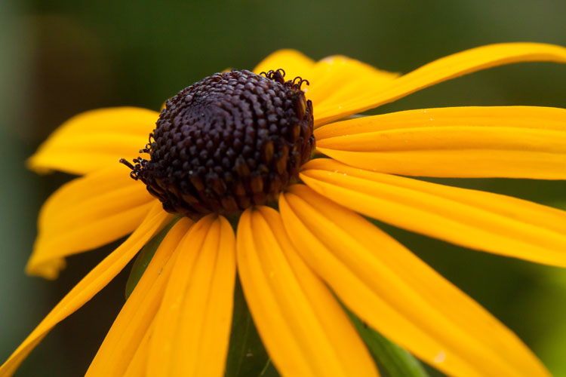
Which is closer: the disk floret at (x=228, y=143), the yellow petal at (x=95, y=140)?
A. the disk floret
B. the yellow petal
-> A
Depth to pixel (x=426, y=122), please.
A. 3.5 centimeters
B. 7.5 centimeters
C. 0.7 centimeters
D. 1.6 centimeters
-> B
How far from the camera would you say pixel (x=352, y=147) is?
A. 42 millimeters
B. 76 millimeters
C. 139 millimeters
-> B
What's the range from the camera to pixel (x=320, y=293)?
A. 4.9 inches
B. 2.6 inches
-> B
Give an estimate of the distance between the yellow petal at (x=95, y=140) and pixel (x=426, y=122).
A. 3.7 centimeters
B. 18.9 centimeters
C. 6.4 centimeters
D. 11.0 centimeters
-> A
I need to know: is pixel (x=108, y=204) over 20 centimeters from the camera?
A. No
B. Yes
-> A
